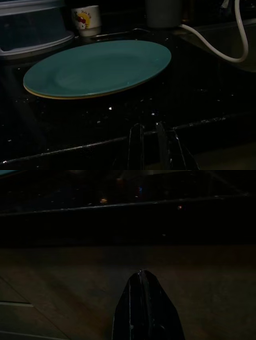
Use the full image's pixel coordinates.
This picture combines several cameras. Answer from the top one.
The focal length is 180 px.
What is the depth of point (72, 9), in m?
0.530
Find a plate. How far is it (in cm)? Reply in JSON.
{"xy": [99, 68], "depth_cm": 30.3}
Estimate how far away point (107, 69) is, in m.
0.296
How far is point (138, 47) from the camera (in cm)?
33.9
